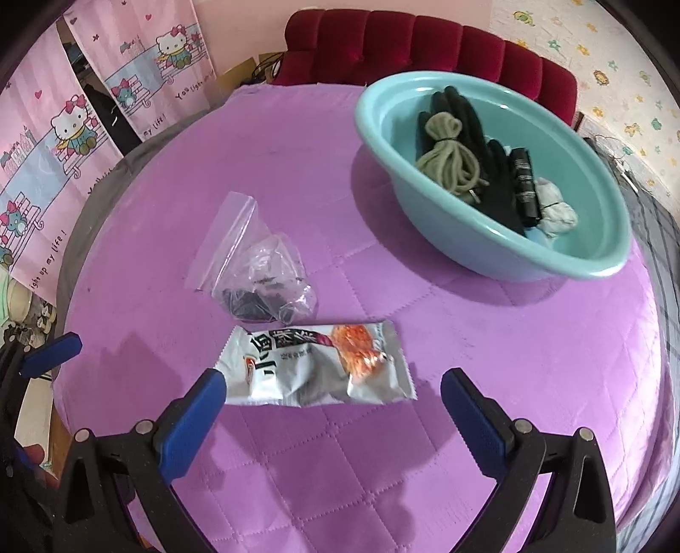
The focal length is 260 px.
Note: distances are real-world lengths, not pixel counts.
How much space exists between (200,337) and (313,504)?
163mm

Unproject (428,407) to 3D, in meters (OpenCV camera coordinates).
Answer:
(0.066, 0.080, 0.167)

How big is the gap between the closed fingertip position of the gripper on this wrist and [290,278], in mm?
67

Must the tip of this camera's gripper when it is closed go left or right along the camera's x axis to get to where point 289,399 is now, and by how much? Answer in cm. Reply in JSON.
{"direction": "left", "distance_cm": 3.1}

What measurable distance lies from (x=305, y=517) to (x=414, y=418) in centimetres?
11.3

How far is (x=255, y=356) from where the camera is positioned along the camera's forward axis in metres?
0.154

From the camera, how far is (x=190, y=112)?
0.974 meters

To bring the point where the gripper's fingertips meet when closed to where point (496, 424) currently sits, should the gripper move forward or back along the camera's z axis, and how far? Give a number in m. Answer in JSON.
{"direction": "back", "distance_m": 0.063}

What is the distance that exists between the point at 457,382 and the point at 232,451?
170mm

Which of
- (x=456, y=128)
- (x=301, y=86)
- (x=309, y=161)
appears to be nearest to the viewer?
(x=456, y=128)

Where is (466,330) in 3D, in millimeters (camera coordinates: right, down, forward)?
(102, 28, 185)

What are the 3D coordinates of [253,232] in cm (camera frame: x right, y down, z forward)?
(-5.4, -4.2, 16.5)

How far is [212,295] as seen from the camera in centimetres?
15.9

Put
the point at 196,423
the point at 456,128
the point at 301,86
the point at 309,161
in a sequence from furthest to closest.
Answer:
the point at 301,86, the point at 309,161, the point at 456,128, the point at 196,423

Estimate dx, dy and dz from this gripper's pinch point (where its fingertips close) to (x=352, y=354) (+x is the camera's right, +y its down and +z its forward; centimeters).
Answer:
(0.8, -0.2, 1.9)

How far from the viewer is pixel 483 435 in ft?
0.226

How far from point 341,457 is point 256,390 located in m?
0.079

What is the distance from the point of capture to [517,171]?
186 mm

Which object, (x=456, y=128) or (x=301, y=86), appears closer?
(x=456, y=128)

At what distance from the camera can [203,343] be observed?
0.198m

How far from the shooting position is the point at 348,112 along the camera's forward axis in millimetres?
306

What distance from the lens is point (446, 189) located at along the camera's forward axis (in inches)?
7.74

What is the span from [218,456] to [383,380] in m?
0.144

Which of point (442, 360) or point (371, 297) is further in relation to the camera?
point (371, 297)

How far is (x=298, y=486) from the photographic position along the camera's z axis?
0.500ft

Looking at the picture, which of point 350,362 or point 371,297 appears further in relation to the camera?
point 371,297

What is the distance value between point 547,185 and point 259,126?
369 mm
